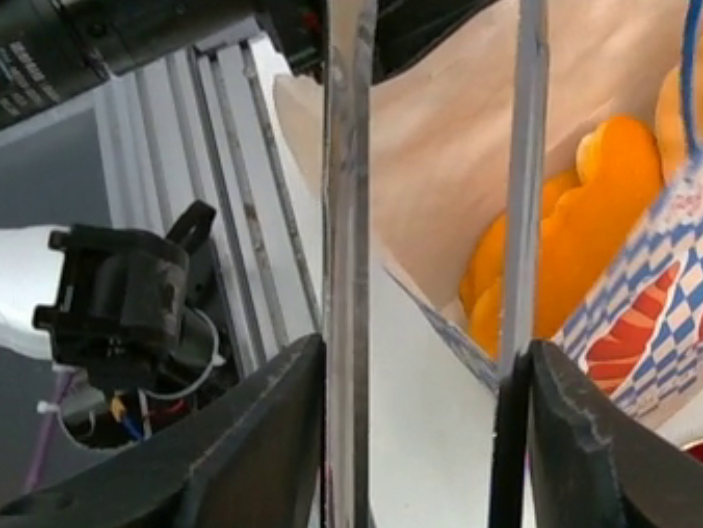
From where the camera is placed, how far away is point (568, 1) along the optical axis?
385 mm

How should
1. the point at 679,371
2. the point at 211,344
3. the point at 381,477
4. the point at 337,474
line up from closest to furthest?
the point at 337,474 < the point at 679,371 < the point at 381,477 < the point at 211,344

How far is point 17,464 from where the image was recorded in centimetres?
61.1

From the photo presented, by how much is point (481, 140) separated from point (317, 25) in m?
0.168

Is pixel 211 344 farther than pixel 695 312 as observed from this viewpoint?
Yes

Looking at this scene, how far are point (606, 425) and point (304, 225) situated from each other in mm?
534

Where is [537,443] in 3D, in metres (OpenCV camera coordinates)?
(0.027, 0.026, 0.115)

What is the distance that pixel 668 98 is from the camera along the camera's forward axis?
17.68 inches

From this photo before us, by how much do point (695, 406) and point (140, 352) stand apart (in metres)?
0.328

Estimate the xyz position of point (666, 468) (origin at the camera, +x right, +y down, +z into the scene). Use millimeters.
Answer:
(33, 22, 82)

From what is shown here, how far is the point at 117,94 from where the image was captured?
741 millimetres

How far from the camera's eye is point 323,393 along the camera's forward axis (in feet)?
0.443

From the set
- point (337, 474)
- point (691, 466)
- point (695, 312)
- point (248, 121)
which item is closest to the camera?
point (691, 466)

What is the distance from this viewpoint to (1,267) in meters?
0.463

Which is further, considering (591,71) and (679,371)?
(591,71)

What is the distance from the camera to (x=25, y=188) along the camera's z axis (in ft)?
2.399

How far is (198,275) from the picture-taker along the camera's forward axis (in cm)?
62.4

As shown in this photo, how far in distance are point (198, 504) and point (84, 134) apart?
0.704 metres

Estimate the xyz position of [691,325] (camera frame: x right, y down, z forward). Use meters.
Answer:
(0.139, 0.025, 0.319)

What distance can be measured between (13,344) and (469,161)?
270 millimetres

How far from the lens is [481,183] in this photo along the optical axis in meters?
0.459

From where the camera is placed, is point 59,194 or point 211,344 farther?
point 59,194

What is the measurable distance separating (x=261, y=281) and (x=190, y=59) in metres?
0.236
